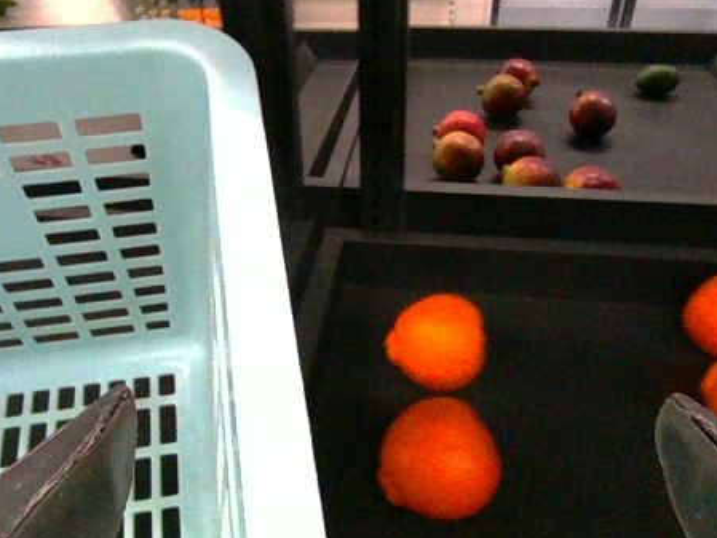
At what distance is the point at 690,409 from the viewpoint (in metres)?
0.095

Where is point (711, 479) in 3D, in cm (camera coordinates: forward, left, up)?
(8.8, -4.9, -2.9)

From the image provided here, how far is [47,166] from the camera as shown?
0.859ft

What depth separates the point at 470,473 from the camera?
1.478ft

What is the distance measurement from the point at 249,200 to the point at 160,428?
18.6 cm

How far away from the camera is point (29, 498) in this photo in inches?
2.86

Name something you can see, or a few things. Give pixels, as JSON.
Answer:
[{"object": "dark shelf", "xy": [598, 359]}]

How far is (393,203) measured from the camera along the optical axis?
0.684m

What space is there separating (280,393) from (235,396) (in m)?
0.011

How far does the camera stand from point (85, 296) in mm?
320

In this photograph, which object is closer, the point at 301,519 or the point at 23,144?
the point at 301,519

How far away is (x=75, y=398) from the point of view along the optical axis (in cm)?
33.6

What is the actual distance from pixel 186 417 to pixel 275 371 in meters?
0.197

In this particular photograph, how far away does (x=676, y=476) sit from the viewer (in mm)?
97

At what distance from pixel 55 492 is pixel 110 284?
0.256m

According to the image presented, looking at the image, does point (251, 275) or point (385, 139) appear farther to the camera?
point (385, 139)

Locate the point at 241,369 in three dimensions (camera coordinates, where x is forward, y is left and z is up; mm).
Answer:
(155, 29, -25)

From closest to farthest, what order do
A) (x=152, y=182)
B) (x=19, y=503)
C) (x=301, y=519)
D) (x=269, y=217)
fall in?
(x=19, y=503), (x=301, y=519), (x=269, y=217), (x=152, y=182)
